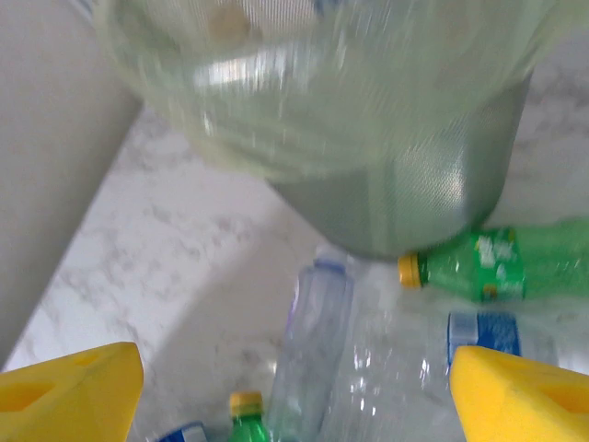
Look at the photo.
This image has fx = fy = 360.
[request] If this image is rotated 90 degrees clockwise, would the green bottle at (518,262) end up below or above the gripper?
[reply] Below.
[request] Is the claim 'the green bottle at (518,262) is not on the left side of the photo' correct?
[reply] Yes.
